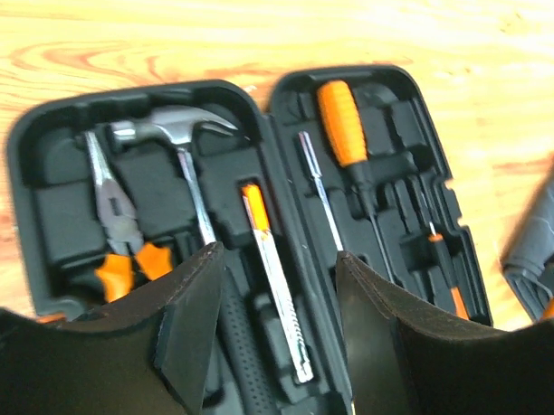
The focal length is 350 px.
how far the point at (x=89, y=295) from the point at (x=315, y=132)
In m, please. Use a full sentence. The distance separating the point at (x=89, y=295) and the point at (x=315, y=132) is roughly 0.183 m.
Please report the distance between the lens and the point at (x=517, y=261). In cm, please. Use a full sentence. Seen from the camera, the point at (x=517, y=261) lies at a depth of 33.8 cm.
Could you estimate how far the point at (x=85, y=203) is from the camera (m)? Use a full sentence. The estimated depth of the point at (x=85, y=203) from the camera is 0.189 m.
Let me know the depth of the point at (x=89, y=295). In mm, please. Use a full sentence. The depth of the point at (x=89, y=295) is 184 mm.
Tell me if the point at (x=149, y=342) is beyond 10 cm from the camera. Nope.
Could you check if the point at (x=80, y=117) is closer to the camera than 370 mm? Yep.
